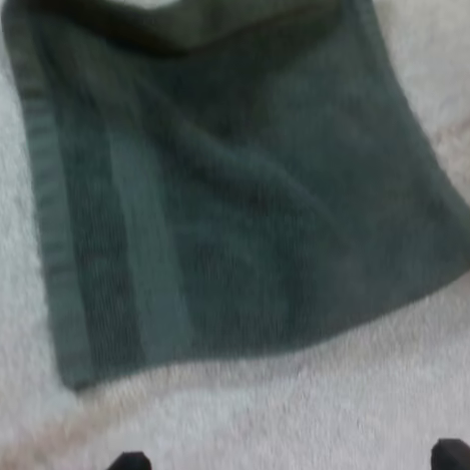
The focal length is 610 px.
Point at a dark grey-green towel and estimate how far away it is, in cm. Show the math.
Position in the image: (245, 195)
Endpoints: (35, 195), (422, 133)
Size in the image = √((422 − 35)² + (195 − 133)²) = 392 px
Real size ≈ 26.2 cm
Depth = focal length × real size / size in the image = 610 × 26.2 / 392 = 40.8 cm
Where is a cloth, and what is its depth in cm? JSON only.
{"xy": [467, 361], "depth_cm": 40.5}
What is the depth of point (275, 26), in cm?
41.5
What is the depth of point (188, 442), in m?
0.338
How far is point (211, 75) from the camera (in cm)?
39.3
